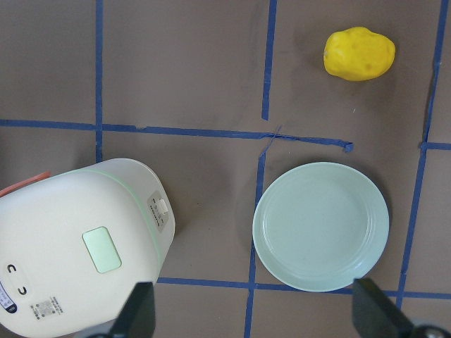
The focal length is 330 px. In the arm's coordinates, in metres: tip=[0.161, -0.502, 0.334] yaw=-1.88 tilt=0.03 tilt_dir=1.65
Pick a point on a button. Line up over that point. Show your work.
Button: at (102, 250)
Going straight down, the gripper lands at: (241, 183)
Error right in the image ≈ -0.141 m
Error up in the image ≈ -0.036 m
Image right, in the arm's axes = (cos(yaw), sin(yaw)) = (cos(-1.88), sin(-1.88)) = (-0.304, -0.953)
Image up, in the arm's axes = (-sin(yaw), cos(yaw)) = (0.953, -0.304)
Move = error right × image right + error up × image up = -0.141 × (-0.304, -0.953) + (-0.036) × (0.953, -0.304) = (0.009, 0.145) m
Target = tip + move = (0.161, -0.502) + (0.009, 0.145) = (0.170, -0.357) m
Length of the move = √(0.009² + 0.145²) = 0.145 m
Lined up already (within 0.02 m)? 0.145 ≥ 0.02, so no
